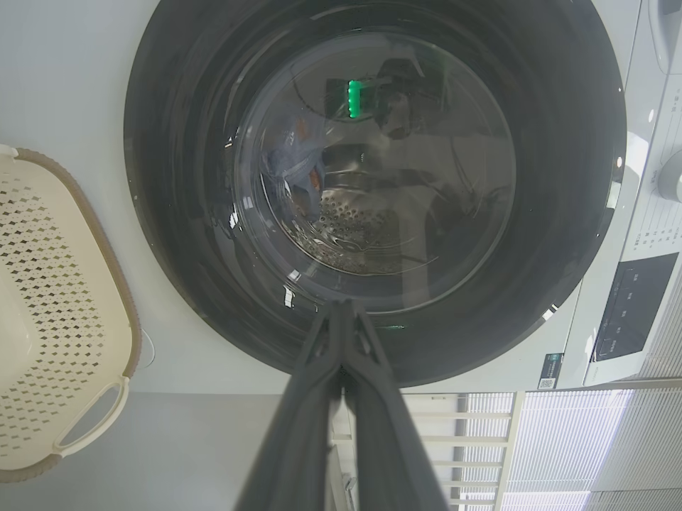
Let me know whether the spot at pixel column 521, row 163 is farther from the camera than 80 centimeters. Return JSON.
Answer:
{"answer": false}
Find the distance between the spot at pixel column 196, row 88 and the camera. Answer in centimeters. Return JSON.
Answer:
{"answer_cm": 33.0}
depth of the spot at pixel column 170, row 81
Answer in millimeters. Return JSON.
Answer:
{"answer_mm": 325}
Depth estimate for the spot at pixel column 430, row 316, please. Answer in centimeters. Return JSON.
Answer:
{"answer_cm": 41.4}
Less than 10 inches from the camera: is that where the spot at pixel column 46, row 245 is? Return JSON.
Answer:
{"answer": false}
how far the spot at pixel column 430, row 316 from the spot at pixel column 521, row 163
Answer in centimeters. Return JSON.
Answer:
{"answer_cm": 19.5}
